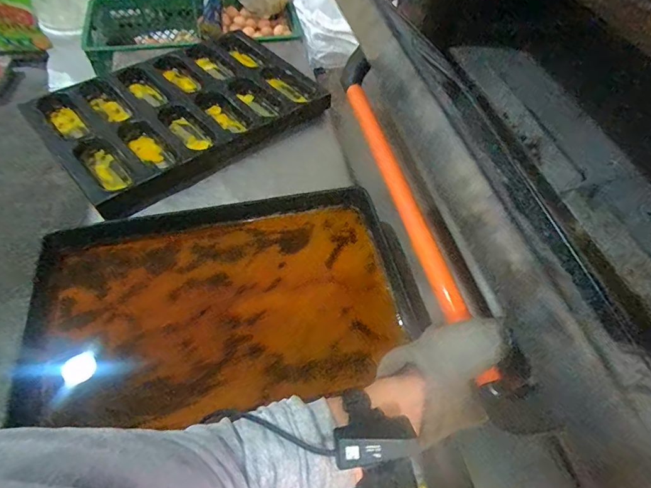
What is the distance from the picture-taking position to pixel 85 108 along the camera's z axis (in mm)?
1006

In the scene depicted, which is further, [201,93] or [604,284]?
[201,93]

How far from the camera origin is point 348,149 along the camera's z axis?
1116 millimetres

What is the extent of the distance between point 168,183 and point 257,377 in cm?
47.6

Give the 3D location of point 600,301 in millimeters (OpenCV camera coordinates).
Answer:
(343, 72, 506)

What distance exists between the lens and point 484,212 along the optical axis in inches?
16.49

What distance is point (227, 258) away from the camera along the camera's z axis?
2.613 feet

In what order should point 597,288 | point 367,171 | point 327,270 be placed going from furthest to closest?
point 367,171 → point 327,270 → point 597,288

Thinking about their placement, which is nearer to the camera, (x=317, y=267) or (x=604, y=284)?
(x=604, y=284)

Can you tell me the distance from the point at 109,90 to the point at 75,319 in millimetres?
681

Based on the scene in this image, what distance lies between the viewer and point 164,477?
24.3 centimetres

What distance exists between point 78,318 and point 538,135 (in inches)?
33.71

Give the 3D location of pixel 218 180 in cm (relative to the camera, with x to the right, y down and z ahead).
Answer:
(-23.4, -13.9, 92.2)

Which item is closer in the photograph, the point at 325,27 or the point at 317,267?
the point at 317,267

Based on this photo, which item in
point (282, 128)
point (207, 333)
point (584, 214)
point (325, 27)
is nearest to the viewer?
point (584, 214)

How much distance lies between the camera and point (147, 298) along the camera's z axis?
73.9cm

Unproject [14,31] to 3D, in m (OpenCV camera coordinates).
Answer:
(-1.628, -1.110, 2.248)

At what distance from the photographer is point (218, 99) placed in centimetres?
106.9

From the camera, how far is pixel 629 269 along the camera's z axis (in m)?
0.553

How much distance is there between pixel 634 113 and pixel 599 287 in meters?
0.365

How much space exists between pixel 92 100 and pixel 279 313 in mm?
741

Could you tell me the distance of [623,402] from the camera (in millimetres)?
296

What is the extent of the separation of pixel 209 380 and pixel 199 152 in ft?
1.682
